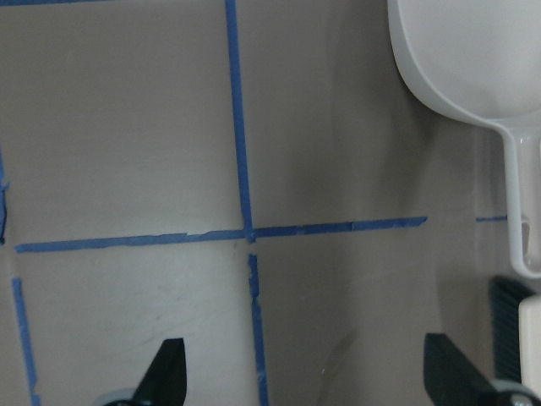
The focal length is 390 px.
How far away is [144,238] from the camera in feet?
1.298

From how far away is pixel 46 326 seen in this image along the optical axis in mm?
402

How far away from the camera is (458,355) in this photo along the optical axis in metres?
0.127

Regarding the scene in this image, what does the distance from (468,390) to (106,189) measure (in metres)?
0.359

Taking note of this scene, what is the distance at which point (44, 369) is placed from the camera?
40.7cm

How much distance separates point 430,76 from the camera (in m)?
0.388

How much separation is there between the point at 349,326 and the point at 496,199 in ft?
0.663

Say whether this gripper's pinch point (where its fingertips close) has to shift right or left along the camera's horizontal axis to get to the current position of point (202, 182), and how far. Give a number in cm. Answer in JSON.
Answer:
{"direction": "left", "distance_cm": 8.3}

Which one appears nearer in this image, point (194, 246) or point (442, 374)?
point (442, 374)

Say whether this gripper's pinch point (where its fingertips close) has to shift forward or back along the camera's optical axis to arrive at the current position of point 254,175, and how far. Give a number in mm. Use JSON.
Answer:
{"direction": "forward", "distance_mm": 233}

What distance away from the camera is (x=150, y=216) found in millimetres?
394

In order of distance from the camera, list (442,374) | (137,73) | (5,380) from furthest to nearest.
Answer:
1. (5,380)
2. (137,73)
3. (442,374)

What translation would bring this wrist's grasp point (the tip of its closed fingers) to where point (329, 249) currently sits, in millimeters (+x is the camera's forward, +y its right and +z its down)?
(245, 46, -11)

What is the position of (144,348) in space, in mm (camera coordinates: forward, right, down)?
(409, -133, 151)

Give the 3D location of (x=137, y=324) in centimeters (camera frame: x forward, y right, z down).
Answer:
(40.6, -14.0, 12.4)

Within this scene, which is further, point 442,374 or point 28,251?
point 28,251

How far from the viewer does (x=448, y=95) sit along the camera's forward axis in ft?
1.281

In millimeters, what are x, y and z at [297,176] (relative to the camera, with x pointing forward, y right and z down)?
(396, 26, -28)

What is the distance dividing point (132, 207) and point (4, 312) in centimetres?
17.1

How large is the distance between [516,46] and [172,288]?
424mm

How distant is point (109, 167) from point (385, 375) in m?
0.360

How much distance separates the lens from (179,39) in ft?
1.235

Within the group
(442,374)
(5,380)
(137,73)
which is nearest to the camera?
(442,374)

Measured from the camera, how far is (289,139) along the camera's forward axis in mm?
391

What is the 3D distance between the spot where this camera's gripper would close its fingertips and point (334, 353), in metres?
0.282

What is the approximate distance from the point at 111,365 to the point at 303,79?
354 millimetres
